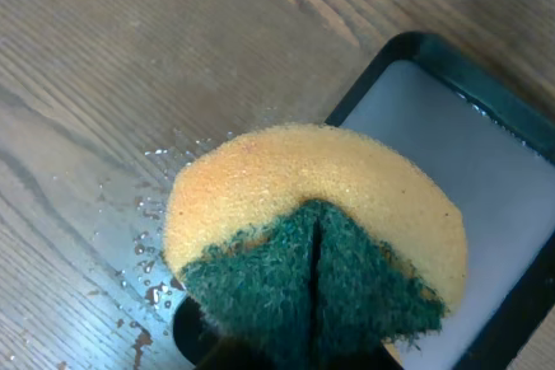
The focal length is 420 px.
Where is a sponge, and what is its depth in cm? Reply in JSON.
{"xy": [316, 248], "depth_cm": 7.2}
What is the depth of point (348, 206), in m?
0.08
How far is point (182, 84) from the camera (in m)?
0.33
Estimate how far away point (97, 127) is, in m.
0.33
